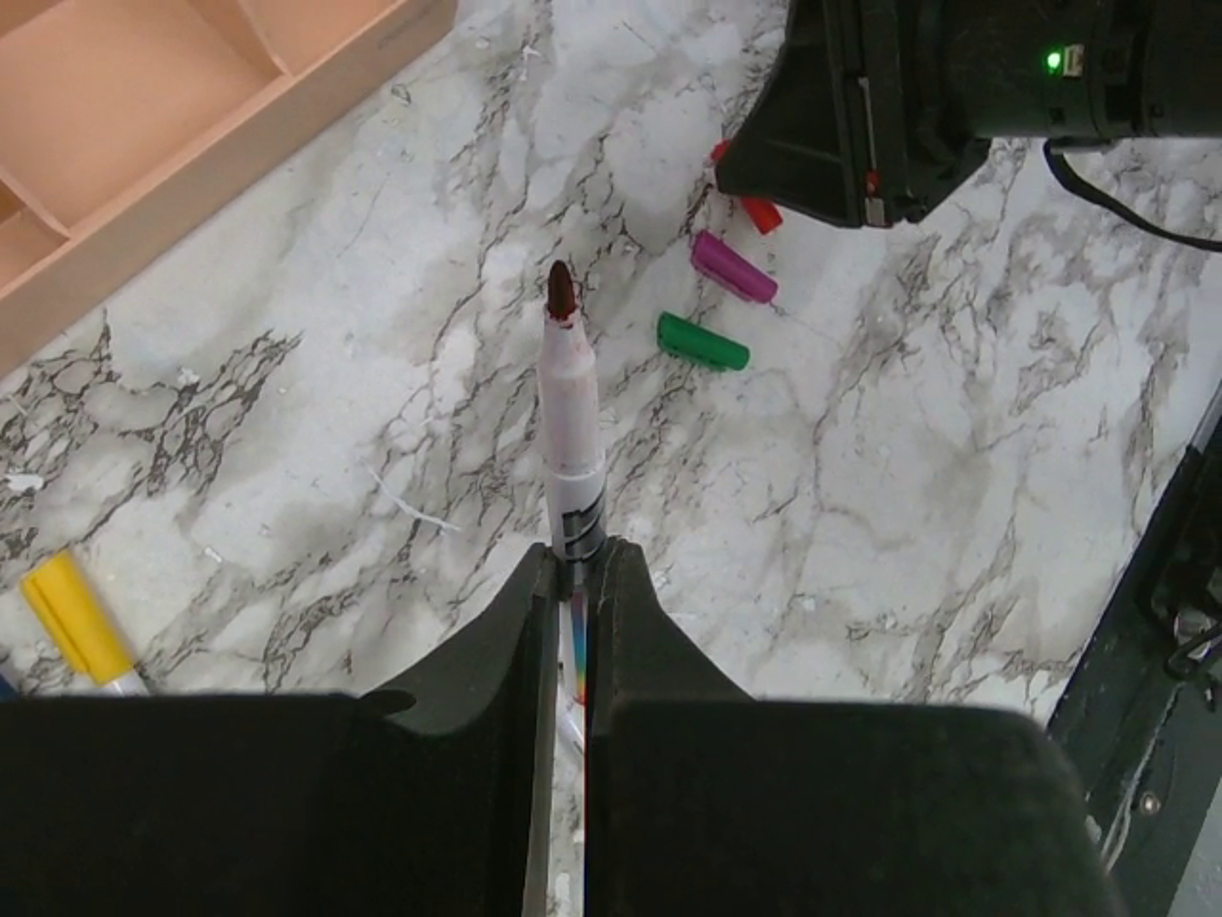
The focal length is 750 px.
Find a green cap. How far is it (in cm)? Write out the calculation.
Location: (680, 339)
Opposite edges: (657, 327), (744, 366)
Span in pixels = √((744 − 657)² + (366 − 327)²) = 95 px
Physical span ≈ 4.1 cm
Distance = focal length × physical span ÷ span in pixels = 750 × 4.1 ÷ 95 = 32.4 cm
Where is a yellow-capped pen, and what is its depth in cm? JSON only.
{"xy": [58, 591], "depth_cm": 21.8}
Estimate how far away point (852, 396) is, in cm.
34.7
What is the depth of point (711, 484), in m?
0.315
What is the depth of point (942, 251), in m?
0.377
